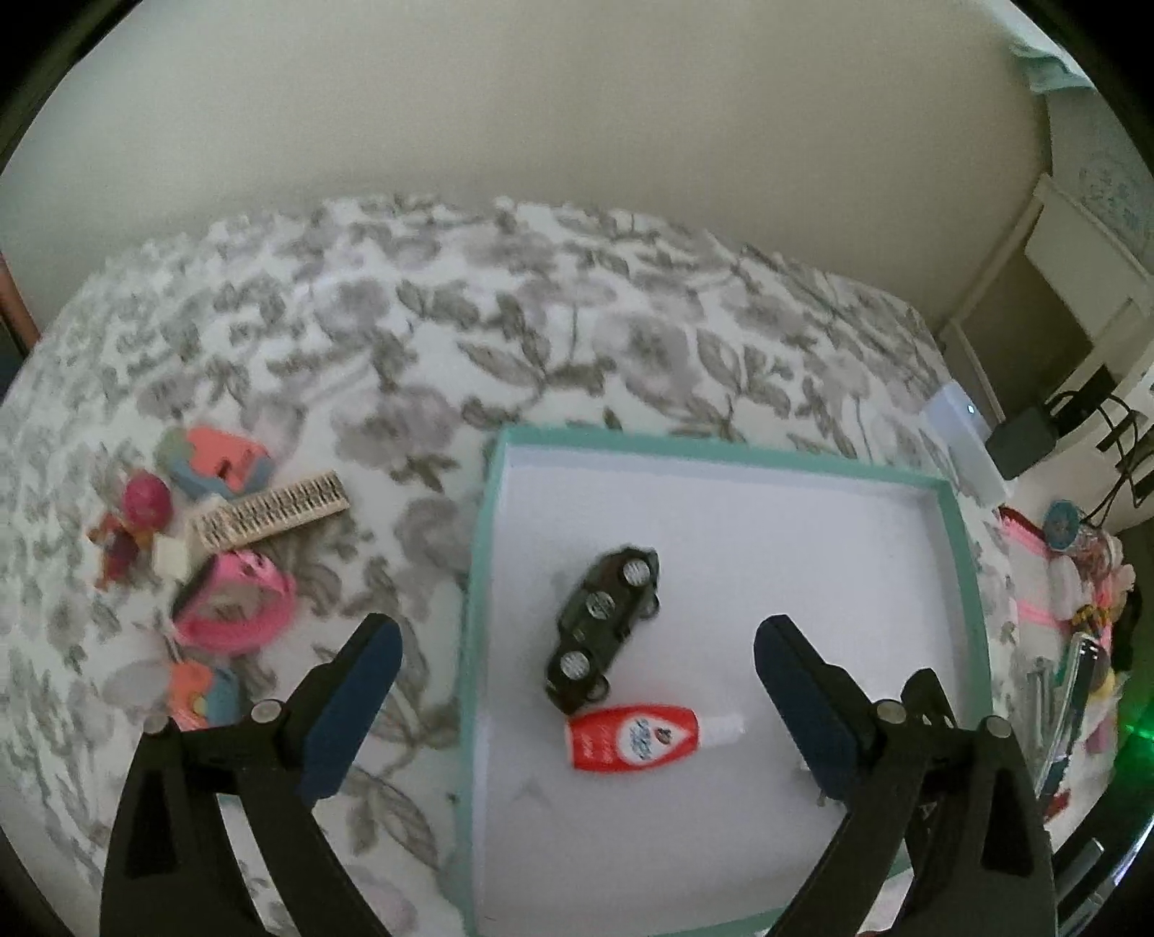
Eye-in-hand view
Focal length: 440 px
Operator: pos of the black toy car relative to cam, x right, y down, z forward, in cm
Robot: 1.1, 5.0, 16.2
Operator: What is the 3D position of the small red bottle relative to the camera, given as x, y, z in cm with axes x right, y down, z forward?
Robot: 2.3, 9.3, 15.1
